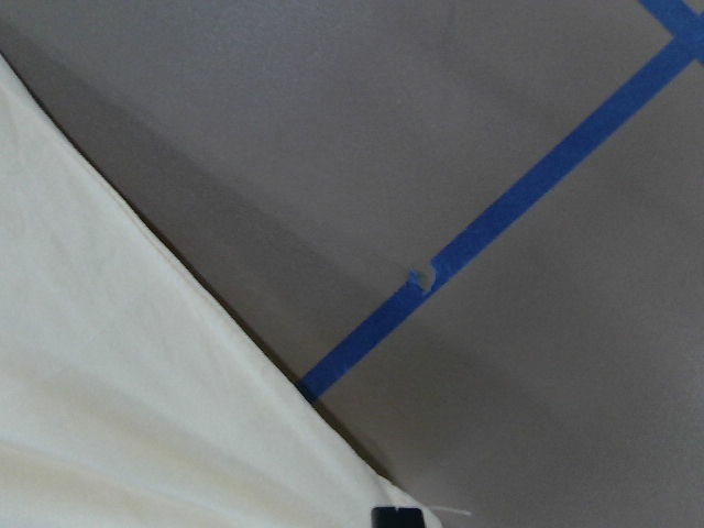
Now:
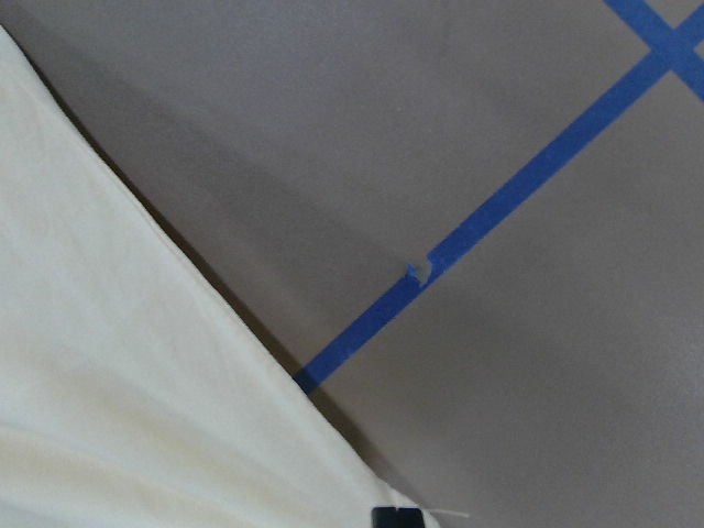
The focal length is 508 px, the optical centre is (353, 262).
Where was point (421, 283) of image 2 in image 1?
[424, 291]
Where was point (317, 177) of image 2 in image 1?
[311, 176]
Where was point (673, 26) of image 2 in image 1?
[698, 12]
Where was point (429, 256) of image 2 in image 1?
[433, 262]
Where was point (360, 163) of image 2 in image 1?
[357, 161]
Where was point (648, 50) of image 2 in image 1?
[671, 37]
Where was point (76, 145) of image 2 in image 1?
[52, 142]
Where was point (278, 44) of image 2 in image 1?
[269, 32]
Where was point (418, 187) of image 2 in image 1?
[421, 187]
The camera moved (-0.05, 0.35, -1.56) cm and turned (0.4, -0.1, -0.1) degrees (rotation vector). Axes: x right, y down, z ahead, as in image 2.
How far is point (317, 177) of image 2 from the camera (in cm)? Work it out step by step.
Match in image 1: (311, 176)
Lens distortion: small
With the camera's turn undone = (311, 176) rotated by (-0.4, 0.1, 0.1) degrees = (312, 180)
Disparity in x = 312 - 317 = -5 px, too small to triangulate
Depth ≈ 21.5 cm
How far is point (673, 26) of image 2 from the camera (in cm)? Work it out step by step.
Match in image 1: (698, 12)
Lens distortion: small
With the camera's turn undone = (698, 12) rotated by (-0.4, 0.1, 0.1) degrees = (699, 17)
Disparity in x = 699 - 673 = 26 px
Pixels from centre = 699 - 353 = 346 px
Depth = (focal length * move right - pixels from centre * move ahead) / disparity = (508 * (-0.05) - 346 * (-1.56)) / 26 = (-25.4 - (-539.76)) / 26 = 514.36 / 26 = 19.8 cm
